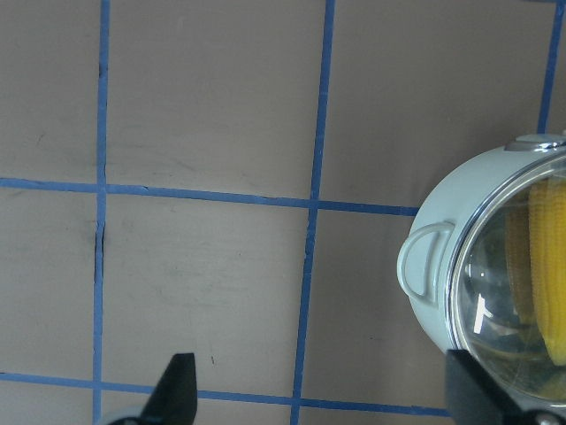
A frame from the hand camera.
Please report the distance between the lens and the spot at pixel (x=4, y=242).
471 mm
Measure the straight-line distance from the spot at pixel (x=336, y=120) to the spot at pixel (x=65, y=296).
373 mm
How far off is the spot at pixel (x=336, y=120) from whoever took this picture?
449 mm
What distance separates the spot at pixel (x=65, y=296) from the camera?
478 mm
How much distance separates the camera from the spot at pixel (x=179, y=231)?
466 mm
What's the distance to the spot at pixel (x=36, y=410) from the camera position?
496 mm
What depth would a depth sensor at the camera report for the spot at pixel (x=551, y=88)?
441 mm
